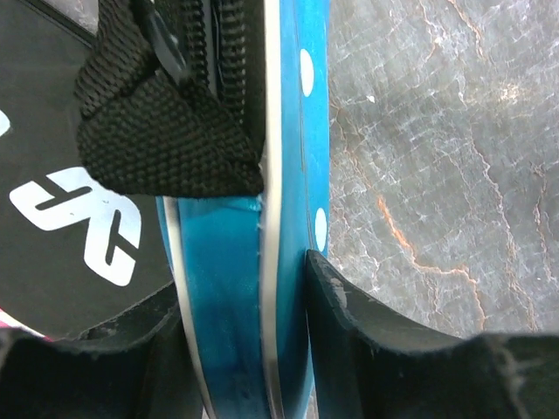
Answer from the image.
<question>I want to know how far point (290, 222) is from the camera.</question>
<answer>Its depth is about 3.9 in.</answer>
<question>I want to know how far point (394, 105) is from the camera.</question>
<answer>Its depth is about 11.4 in.</answer>
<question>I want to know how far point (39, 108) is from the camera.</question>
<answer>Its depth is about 10.6 in.</answer>
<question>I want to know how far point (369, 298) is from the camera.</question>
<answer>Its depth is about 3.8 in.</answer>
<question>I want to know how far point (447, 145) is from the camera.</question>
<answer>Its depth is about 11.7 in.</answer>
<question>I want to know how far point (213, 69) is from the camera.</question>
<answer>Its depth is about 3.0 in.</answer>
